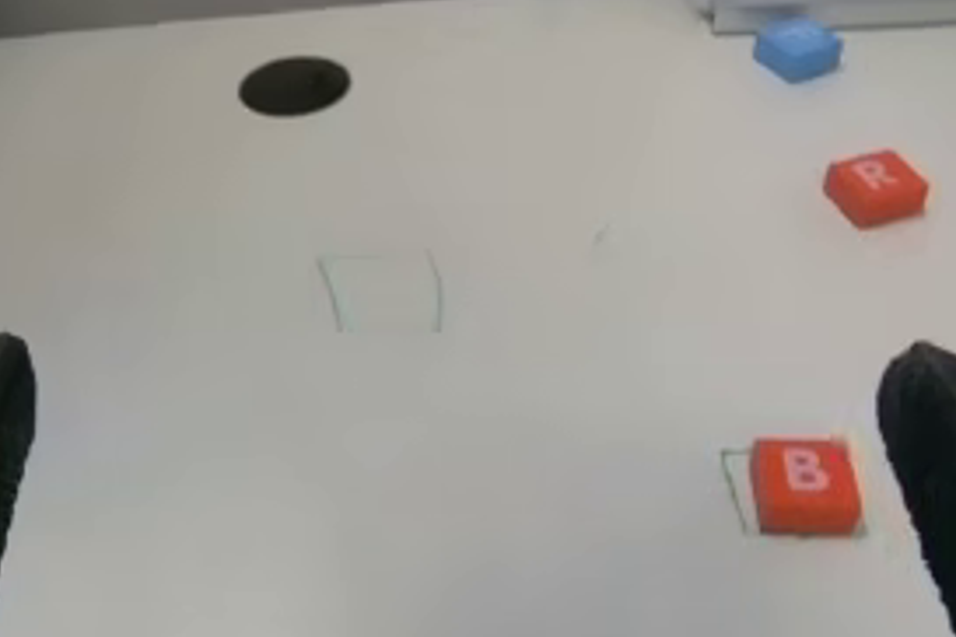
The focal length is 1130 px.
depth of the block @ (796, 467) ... 38 cm
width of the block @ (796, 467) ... 3 cm
